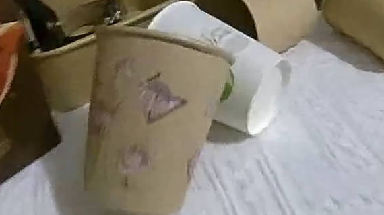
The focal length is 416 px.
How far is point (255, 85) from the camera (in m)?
0.23
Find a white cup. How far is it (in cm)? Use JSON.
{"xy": [242, 80], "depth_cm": 23.4}
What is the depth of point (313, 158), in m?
0.25
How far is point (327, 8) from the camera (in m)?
0.32
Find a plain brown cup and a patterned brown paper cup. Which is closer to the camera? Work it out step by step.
Plain brown cup: pixel (258, 12), depth ~ 27.0 cm
Patterned brown paper cup: pixel (147, 119), depth ~ 18.7 cm
Depths: 18.7 < 27.0
Answer: patterned brown paper cup
